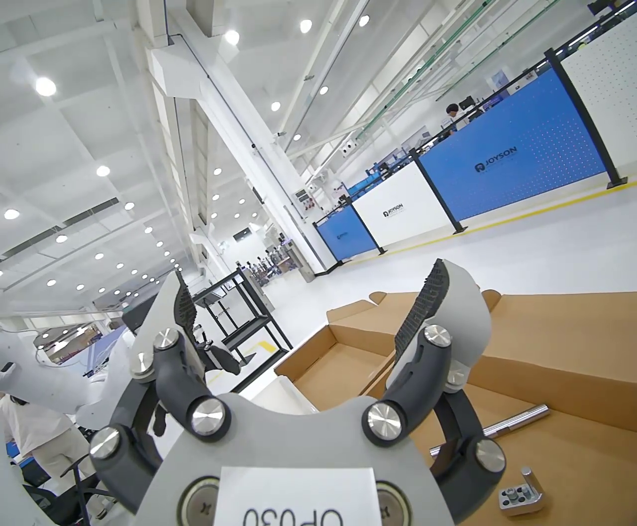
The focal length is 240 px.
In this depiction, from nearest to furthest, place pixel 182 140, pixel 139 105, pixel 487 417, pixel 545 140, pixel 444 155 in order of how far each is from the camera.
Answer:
pixel 487 417 < pixel 545 140 < pixel 444 155 < pixel 139 105 < pixel 182 140

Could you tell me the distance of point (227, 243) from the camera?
207.90 inches

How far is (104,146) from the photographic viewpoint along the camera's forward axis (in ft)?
10.909

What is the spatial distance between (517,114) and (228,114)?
2.976 m

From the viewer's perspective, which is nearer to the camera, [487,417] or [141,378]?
[141,378]

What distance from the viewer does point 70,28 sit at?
2043mm

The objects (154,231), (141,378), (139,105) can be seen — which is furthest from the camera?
(154,231)

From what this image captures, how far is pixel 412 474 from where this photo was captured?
50mm

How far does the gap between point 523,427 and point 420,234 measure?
10.466 ft

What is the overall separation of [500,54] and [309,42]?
2.956 m

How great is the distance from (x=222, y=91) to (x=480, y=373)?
3557 mm

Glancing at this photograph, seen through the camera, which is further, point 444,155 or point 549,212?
point 444,155

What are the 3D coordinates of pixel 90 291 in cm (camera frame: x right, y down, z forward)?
(-502.6, 89.2, 536.8)

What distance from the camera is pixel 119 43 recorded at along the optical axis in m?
2.468

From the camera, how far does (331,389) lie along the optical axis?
0.557 metres

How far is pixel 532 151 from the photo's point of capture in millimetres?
1886

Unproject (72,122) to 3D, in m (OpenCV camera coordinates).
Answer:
(-2.913, -1.602, 2.778)

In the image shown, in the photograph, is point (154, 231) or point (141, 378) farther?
point (154, 231)

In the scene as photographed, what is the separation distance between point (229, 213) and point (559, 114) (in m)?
5.318

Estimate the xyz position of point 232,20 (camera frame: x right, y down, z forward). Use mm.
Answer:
(-929, -2789, 2754)

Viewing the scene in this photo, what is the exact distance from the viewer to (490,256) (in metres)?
1.848

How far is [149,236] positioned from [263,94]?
409.6cm

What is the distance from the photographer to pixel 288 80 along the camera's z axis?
417.1 cm
